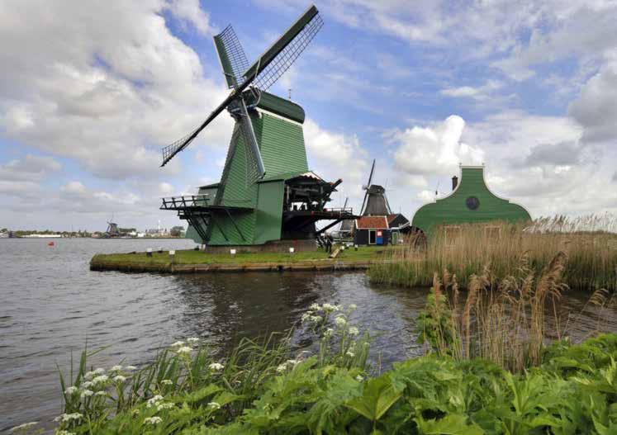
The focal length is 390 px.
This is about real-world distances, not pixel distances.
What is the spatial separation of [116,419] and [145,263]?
23.1 m

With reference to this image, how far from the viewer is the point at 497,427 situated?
159cm

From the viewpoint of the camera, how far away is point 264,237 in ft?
91.2

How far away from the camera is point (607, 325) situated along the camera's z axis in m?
8.05

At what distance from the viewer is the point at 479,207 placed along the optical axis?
27188 millimetres

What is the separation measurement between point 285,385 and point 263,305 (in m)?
10.2

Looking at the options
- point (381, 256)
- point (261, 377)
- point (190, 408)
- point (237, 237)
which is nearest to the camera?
point (190, 408)

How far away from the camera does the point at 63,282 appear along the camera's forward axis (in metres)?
19.5

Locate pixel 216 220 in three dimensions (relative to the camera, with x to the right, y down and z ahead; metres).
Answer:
(-7.01, 0.25, 29.50)

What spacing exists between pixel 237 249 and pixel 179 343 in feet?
83.8

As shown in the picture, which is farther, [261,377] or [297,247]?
[297,247]

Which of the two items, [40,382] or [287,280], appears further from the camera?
[287,280]

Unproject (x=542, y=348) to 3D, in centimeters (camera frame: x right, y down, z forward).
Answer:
(262, 147, 432)

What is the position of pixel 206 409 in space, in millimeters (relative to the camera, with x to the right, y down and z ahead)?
(-648, 1217, 2441)

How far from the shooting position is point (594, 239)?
40.9ft

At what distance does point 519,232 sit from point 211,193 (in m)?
26.7

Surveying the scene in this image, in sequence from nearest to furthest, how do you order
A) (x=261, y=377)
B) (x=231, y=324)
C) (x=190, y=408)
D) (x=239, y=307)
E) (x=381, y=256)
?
(x=190, y=408) < (x=261, y=377) < (x=231, y=324) < (x=239, y=307) < (x=381, y=256)

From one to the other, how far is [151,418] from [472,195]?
2810 cm

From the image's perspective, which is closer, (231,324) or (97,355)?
(97,355)

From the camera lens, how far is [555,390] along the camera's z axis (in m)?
1.92

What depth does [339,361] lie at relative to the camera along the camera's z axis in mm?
4160

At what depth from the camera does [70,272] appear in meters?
24.6

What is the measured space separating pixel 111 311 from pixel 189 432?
11632 mm
